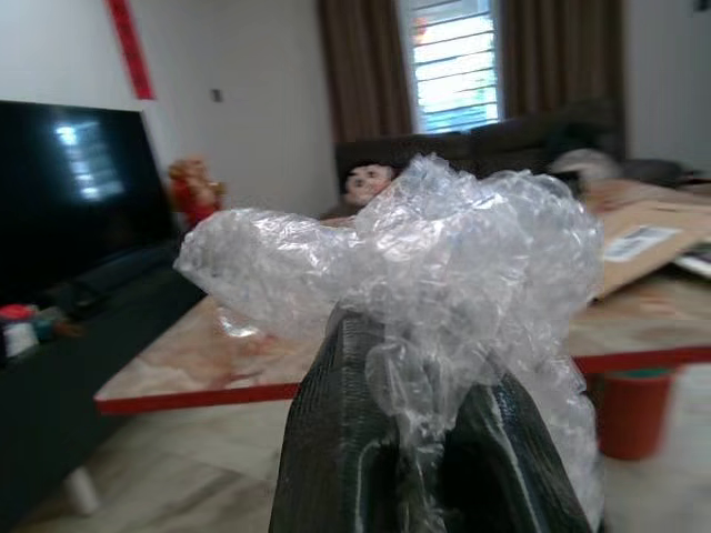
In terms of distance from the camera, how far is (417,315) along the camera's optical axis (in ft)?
0.238

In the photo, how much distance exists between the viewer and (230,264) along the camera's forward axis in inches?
4.62

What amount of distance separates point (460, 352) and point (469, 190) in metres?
0.043

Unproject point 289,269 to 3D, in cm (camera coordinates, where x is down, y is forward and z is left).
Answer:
(0.1, 10.5, 1.6)

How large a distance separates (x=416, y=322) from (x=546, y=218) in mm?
42

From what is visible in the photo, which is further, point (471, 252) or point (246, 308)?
point (246, 308)

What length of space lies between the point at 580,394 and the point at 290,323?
0.226 feet

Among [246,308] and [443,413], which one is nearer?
[443,413]

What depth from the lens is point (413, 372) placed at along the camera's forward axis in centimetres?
6.4

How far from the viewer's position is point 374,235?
0.094 m

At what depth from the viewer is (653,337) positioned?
390mm

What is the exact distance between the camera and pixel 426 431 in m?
0.061

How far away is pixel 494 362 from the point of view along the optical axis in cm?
7.1

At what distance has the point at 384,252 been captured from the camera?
86 millimetres

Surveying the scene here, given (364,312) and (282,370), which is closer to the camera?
(364,312)

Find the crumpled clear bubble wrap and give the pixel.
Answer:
(444,267)

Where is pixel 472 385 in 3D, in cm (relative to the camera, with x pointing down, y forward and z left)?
(1.8, 6.5, -1.7)

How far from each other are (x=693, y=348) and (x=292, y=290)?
0.398 metres
